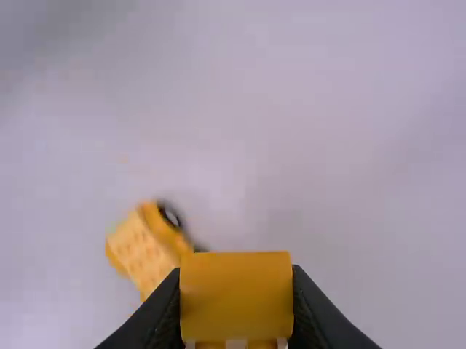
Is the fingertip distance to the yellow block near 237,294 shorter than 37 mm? yes
